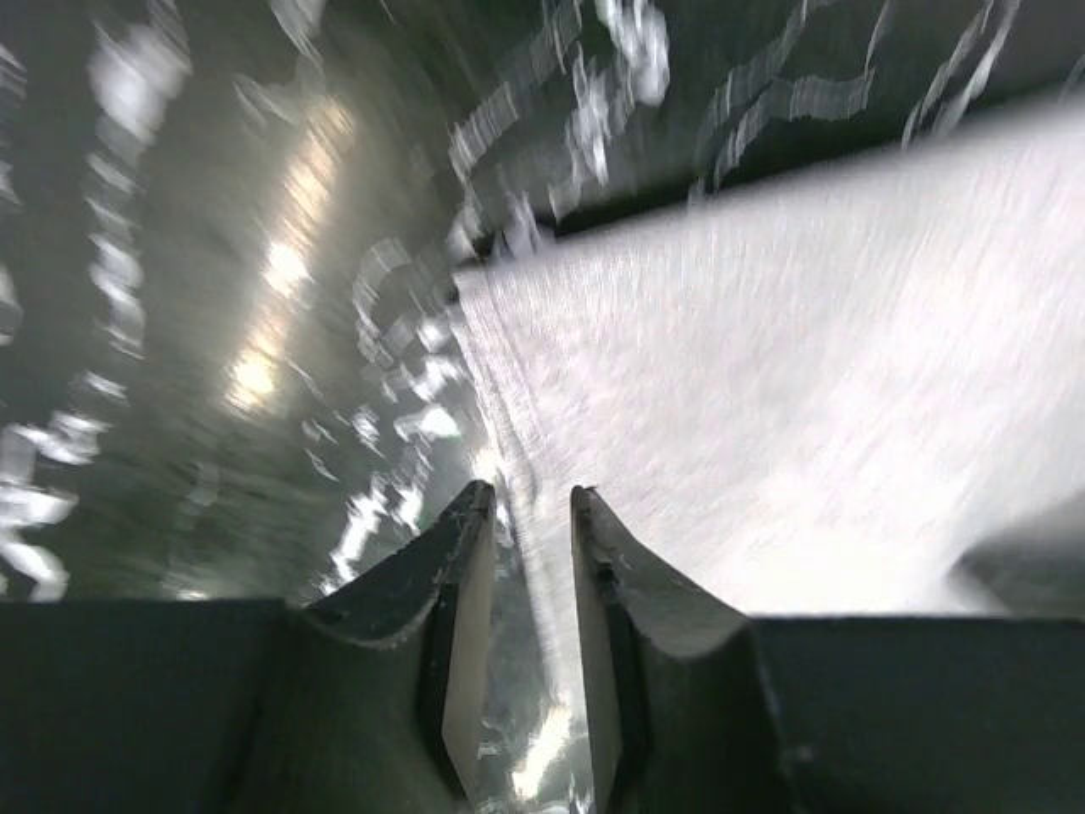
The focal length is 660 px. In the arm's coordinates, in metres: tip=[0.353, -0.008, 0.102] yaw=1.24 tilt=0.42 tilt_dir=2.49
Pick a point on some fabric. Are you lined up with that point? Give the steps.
Fabric: at (811, 377)
Spot straight below the gripper: (501, 346)
Error right in the picture ≈ 0.118 m
Error up in the picture ≈ -0.015 m
Picture right, in the arm's axes = (cos(yaw), sin(yaw)) = (cos(1.24), sin(1.24)) = (0.325, 0.946)
Picture up, in the arm's axes = (-sin(yaw), cos(yaw)) = (-0.946, 0.325)
Move = error right · picture right + error up · picture up = 0.118 · (0.325, 0.946) + (-0.015) · (-0.946, 0.325) = (0.053, 0.107) m
Target = tip + move = (0.353, -0.008) + (0.053, 0.107) = (0.406, 0.099) m
Length of the move = √(0.053² + 0.107²) = 0.119 m
Lined up (within 0.02 m)? 0.119 ≥ 0.02, so no
